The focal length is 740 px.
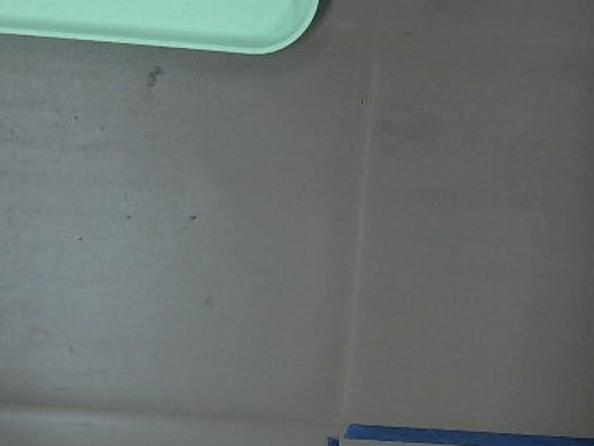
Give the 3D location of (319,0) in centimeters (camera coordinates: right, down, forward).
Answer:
(1.2, -12.1, 40.2)

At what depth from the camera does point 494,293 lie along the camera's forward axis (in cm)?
43.5

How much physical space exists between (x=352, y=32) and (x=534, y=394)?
0.245 m

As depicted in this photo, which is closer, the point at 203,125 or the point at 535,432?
the point at 203,125

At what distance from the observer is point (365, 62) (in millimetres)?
409

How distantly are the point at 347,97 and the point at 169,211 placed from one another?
122mm

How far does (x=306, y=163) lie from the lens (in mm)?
423

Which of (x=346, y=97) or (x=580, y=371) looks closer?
(x=346, y=97)

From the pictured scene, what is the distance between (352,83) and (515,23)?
9.6cm

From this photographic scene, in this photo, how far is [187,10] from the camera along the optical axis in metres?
0.407

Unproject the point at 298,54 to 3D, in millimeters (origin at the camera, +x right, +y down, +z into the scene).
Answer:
(1, -93, 410)

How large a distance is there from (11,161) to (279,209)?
0.154 metres

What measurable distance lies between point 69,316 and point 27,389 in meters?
0.056

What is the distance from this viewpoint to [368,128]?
41.7cm

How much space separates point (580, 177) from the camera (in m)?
0.418

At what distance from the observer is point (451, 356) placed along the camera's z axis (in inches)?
17.52

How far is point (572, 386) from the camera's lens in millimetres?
446

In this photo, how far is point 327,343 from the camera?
0.447 metres

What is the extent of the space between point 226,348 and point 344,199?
116mm

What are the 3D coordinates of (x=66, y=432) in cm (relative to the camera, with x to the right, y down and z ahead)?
(-14.3, 13.1, 46.8)

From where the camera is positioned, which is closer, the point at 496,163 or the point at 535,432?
the point at 496,163
